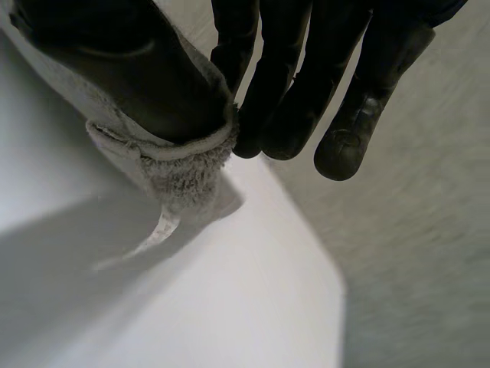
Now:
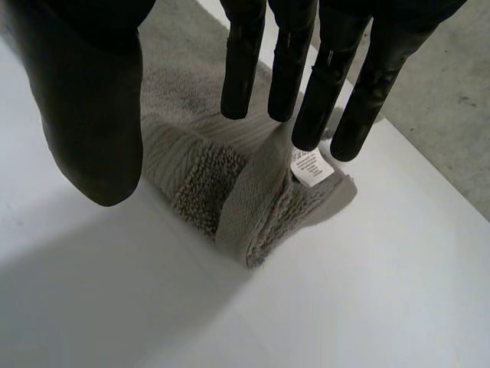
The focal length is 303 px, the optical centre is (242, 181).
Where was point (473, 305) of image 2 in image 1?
[306, 338]
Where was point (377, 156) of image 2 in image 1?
[257, 210]
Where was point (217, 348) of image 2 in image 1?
out of view
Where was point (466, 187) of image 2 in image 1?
[324, 237]
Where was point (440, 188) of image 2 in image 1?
[304, 238]
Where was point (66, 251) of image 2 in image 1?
out of view
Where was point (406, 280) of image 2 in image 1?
[258, 322]
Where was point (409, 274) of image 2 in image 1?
[262, 317]
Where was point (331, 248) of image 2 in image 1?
[201, 298]
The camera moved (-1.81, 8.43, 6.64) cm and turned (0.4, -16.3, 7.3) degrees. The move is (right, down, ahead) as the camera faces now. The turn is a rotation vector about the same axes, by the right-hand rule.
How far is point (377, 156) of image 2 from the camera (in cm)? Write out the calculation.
In image 1: (257, 210)
Lens distortion: small
With the camera's turn undone = (257, 210) rotated by (-0.4, 16.3, -7.3) degrees = (351, 206)
Parallax in y = 206 - 156 = 50 px
Pixels from centre = 206 - 181 = 25 px
Depth = (focal length * move down - pixels from centre * move ahead) / parallax = (303 * 8.43 - 25 * 6.64) / 50 = (2554.29 - 166) / 50 = 2388.29 / 50 = 47.8 cm
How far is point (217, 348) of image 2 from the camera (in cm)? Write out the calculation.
In image 1: out of view, so can't triangulate
Depth by eye: about 22.6 cm
